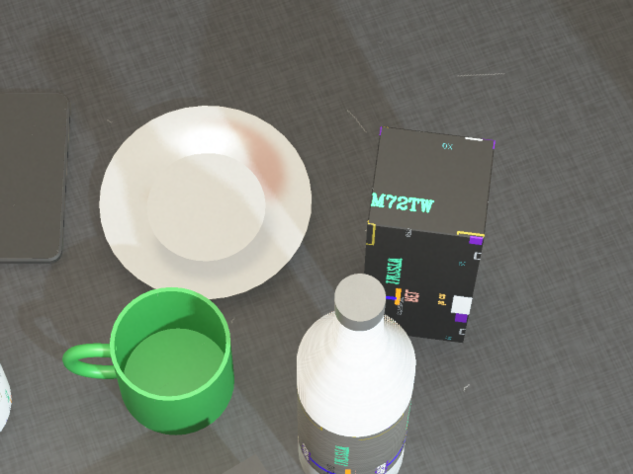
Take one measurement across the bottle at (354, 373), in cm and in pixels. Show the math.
Real size ≈ 7.4 cm
Endpoints: (297, 373), (414, 373)
Size in the image = 414 - 297 = 117 px
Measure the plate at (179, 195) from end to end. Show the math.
Real size ≈ 15.8 cm
Endpoints: (103, 181), (308, 220)
Size in the image = √((308 - 103)² + (220 - 181)²) = 209 px
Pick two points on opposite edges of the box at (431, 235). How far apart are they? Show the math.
Real size ≈ 7.5 cm
Endpoints: (367, 227), (482, 242)
Size in the image = √((482 - 367)² + (242 - 227)²) = 116 px
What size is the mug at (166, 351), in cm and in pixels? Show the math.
Real size ≈ 10.1 cm
Endpoints: (125, 406), (206, 298)
Size in the image = √((206 - 125)² + (406 - 298)²) = 135 px
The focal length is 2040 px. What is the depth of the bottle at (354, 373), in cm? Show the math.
Depth = focal length · real size / size in the image = 2040 · 7.4 / 117 = 129.0 cm
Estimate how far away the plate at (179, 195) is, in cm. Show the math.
Depth = focal length · real size / size in the image = 2040 · 15.8 / 209 = 154.2 cm
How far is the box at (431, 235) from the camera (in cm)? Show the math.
Depth = focal length · real size / size in the image = 2040 · 7.5 / 116 = 131.9 cm
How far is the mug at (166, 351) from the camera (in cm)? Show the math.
Depth = focal length · real size / size in the image = 2040 · 10.1 / 135 = 152.6 cm
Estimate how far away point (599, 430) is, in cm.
147.5
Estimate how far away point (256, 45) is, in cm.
159.7
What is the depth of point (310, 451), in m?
1.394
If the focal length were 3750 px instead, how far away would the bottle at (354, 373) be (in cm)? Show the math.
Depth = focal length · real size / size in the image = 3750 · 7.4 / 117 = 237.2 cm
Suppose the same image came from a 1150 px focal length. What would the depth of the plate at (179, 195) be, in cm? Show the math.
Depth = focal length · real size / size in the image = 1150 · 15.8 / 209 = 86.9 cm
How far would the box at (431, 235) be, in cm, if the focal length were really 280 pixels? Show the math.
Depth = focal length · real size / size in the image = 280 · 7.5 / 116 = 18.1 cm
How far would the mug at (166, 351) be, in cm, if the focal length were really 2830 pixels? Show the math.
Depth = focal length · real size / size in the image = 2830 · 10.1 / 135 = 211.7 cm
